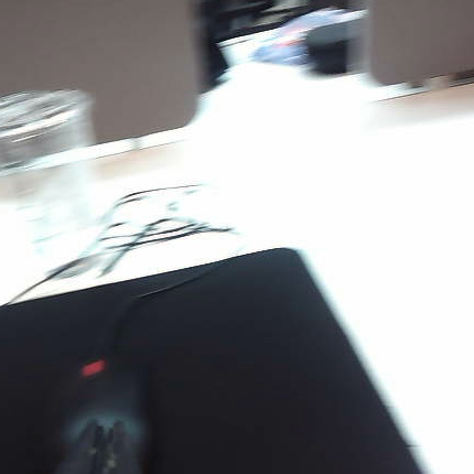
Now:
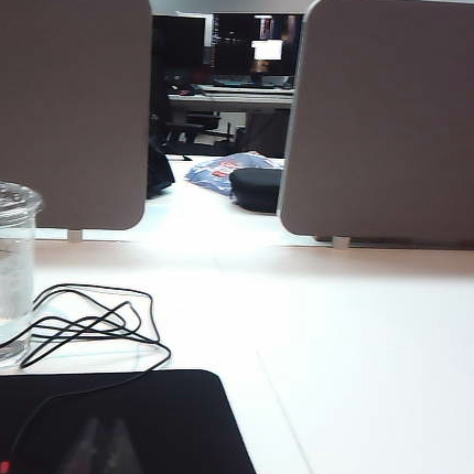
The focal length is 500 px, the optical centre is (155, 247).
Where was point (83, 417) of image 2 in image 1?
[163, 314]
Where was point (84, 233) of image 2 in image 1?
[143, 140]
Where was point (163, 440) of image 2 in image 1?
[249, 323]
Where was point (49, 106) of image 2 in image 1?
[74, 8]
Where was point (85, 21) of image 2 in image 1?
out of view
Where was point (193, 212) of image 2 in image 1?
[257, 91]
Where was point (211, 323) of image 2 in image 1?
[289, 200]
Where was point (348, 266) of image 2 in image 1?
[446, 106]
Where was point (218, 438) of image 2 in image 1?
[309, 312]
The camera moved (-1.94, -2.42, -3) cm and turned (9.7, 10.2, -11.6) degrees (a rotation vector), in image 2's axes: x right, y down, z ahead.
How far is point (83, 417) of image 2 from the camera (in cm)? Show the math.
Same point in image 1: (163, 314)
Lens distortion: small
Without the rotation = (163, 314) rotated by (-9.7, -10.2, 11.6) degrees = (49, 395)
Shift in x = 49 - 83 = -34 px
Pixels from centre = 49 - 155 = -106 px
Depth = (focal length · move right - pixels from centre · move ahead) / shift = (500 · (-1.94) - (-106) · (-3)) / (-34) = (-970 - 318) / (-34) = -1288 / (-34) = 37.9 cm
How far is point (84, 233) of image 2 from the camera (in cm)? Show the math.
Same point in image 1: (143, 140)
Lens distortion: small
Without the rotation = (143, 140) rotated by (-9.7, -10.2, 11.6) degrees = (68, 216)
Shift in y = 216 - 233 = -17 px
Pixels from centre = 216 - 247 = -31 px
Depth = (focal length · move down - pixels from centre · move ahead) / shift = (500 · (-2.42) - (-31) · (-3)) / (-17) = (-1210 - 93) / (-17) = -1303 / (-17) = 76.6 cm
